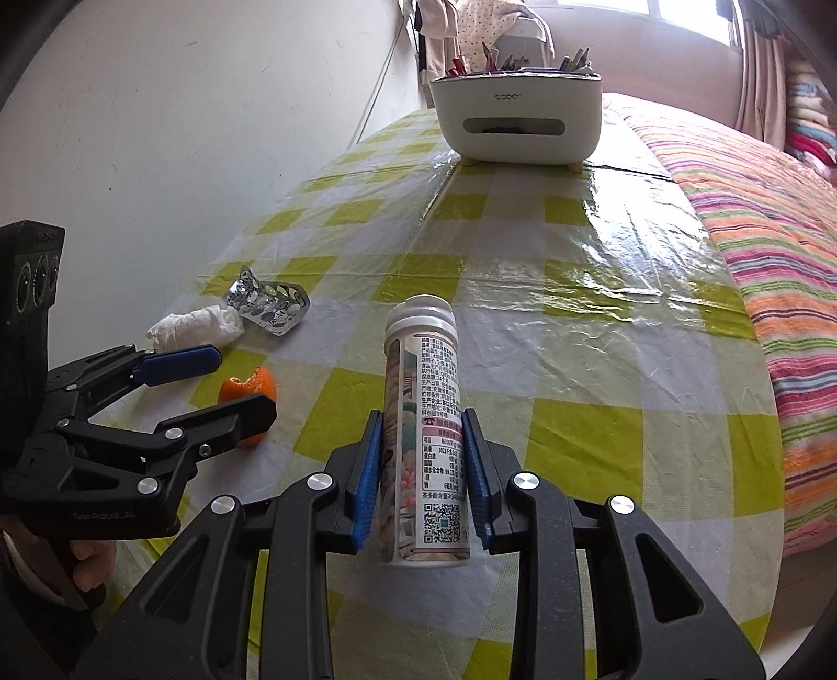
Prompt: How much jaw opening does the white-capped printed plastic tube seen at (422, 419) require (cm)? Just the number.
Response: 2.5

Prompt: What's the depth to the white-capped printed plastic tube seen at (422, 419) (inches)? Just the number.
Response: 4.0

